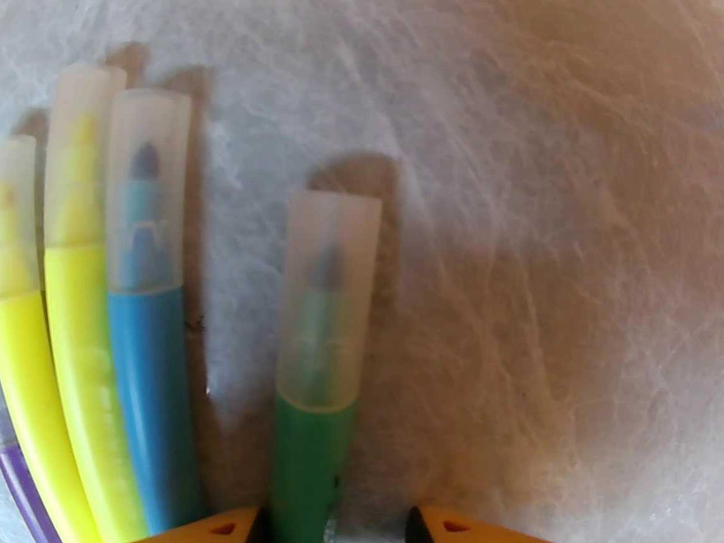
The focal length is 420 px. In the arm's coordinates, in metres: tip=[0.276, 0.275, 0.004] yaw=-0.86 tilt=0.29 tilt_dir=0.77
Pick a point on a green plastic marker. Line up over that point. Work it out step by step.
Green plastic marker: at (311, 460)
Going straight down, the gripper lands at: (338, 513)
Gap right in the picture ≈ -0.005 m
Gap up in the picture ≈ 0.024 m
Picture right, in the arm's axes = (cos(yaw), sin(yaw)) = (cos(-0.86), sin(-0.86)) = (0.652, -0.758)
Picture up, in the arm's axes = (-sin(yaw), cos(yaw)) = (0.758, 0.652)
Move = gap right × picture right + gap up × picture up = -0.005 × (0.652, -0.758) + 0.024 × (0.758, 0.652) = (0.015, 0.019) m
New position = tip + move = (0.276, 0.275) + (0.015, 0.019) = (0.291, 0.294) m
Distance to move = √(0.015² + 0.019²) = 0.024 m
Lined up before the move (within 0.02 m)? 0.024 ≥ 0.02, so no
